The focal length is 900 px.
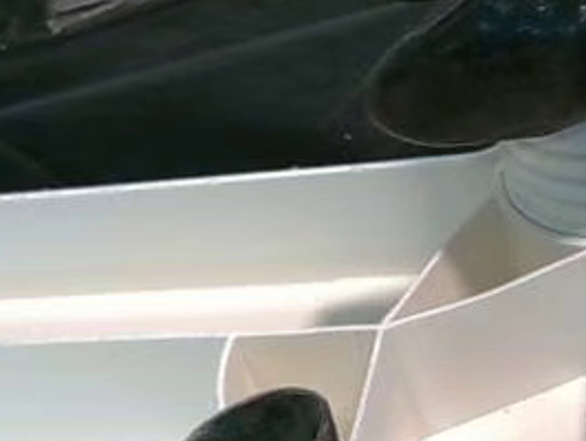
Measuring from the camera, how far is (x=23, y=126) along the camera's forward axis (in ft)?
0.984

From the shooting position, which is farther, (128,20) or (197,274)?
(128,20)

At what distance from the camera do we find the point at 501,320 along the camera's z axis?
16.2 cm

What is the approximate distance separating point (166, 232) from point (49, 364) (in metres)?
0.045

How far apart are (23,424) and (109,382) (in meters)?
0.024

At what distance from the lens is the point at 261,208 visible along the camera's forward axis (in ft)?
0.674

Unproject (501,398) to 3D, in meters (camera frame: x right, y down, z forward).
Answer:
(0.040, 0.034, 0.166)

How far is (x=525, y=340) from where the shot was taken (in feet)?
0.536

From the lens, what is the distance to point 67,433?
190mm

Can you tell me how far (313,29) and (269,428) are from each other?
23.8 cm

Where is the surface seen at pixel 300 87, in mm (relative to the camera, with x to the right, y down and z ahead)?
(3, -40, 283)

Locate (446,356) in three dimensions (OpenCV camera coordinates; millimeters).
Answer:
(28, 25, 162)

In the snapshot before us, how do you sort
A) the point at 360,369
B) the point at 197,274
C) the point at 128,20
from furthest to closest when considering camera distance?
the point at 128,20 → the point at 197,274 → the point at 360,369

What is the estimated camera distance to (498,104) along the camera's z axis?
0.139 meters

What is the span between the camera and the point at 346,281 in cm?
20.6

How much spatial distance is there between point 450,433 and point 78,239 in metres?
0.102

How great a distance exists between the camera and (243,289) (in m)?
0.215

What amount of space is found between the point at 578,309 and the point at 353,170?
5.8 cm

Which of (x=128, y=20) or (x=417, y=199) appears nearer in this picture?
(x=417, y=199)

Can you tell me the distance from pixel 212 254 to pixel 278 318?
22mm

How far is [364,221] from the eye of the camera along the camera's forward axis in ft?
0.650

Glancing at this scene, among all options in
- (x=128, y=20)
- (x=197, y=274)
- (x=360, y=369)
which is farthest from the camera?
(x=128, y=20)
